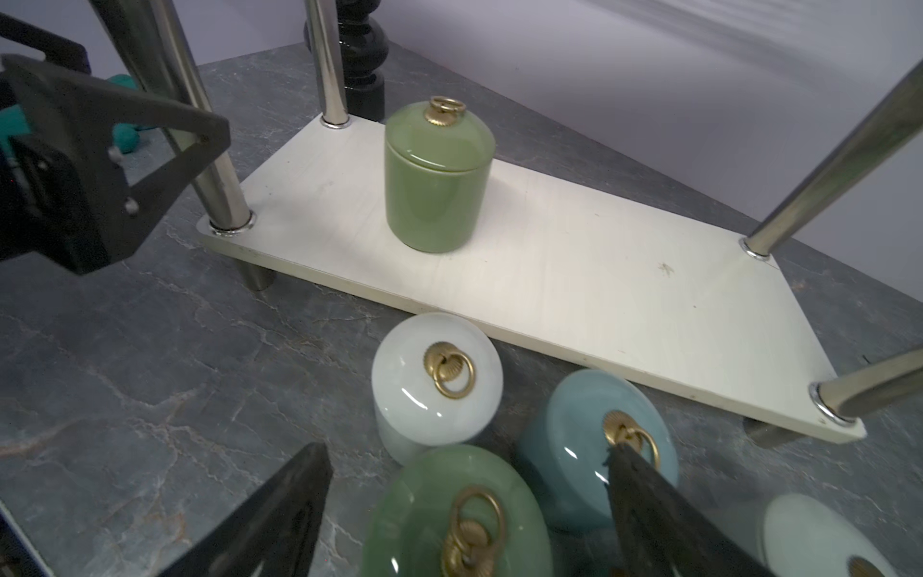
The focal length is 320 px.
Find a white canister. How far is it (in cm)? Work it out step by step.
Position in the image: (437, 371)
Opposite edges: (375, 403), (498, 356)
Size in pixels = sqrt((498 - 375)^2 + (403 - 356)^2) = 132 px
Actual size ≈ 7.3 cm
Depth = focal length * actual size / size in pixels = 320 * 7.3 / 132 = 17.7 cm
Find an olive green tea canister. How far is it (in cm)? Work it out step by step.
Position in the image: (440, 145)
Opposite edges: (384, 173), (488, 175)
Size in pixels = sqrt((488 - 384)^2 + (175 - 173)^2) = 104 px
Actual size ≈ 7.0 cm
Depth = focal length * actual size / size in pixels = 320 * 7.0 / 104 = 21.5 cm
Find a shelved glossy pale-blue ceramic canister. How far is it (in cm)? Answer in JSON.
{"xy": [562, 451], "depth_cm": 17.2}
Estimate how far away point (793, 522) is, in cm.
16.9
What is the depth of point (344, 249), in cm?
24.4
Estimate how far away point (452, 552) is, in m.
0.123
